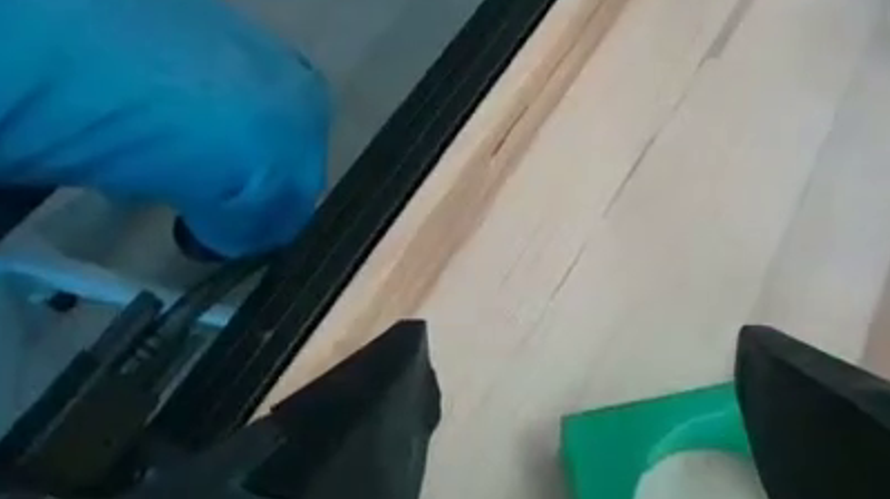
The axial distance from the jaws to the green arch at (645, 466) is 3.0 cm.
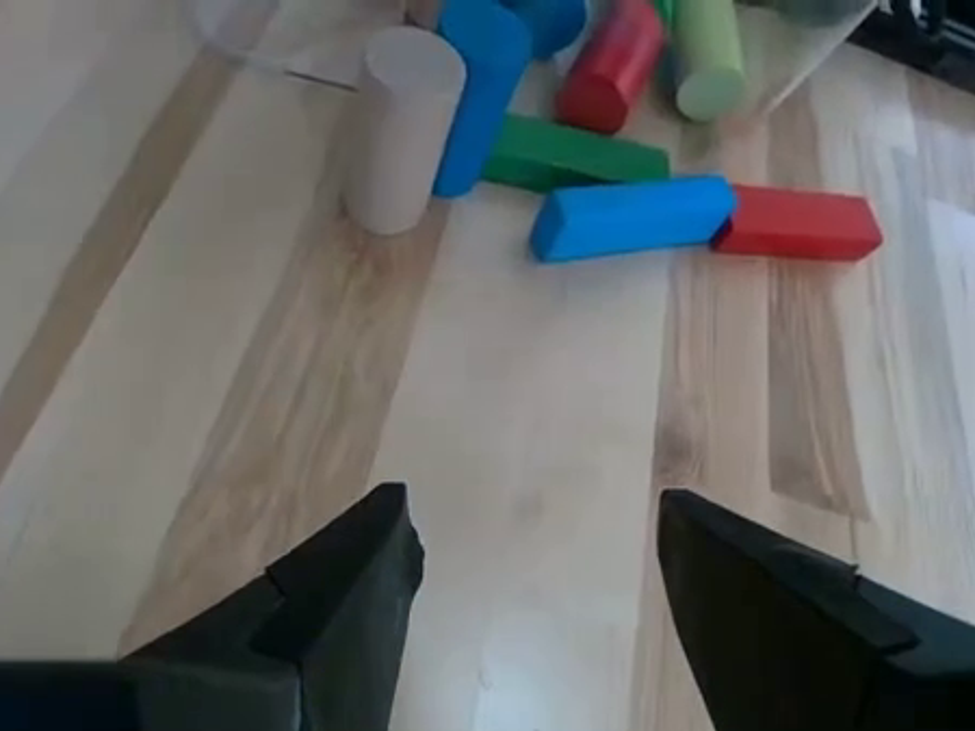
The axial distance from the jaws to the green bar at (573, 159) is 18.2 cm.
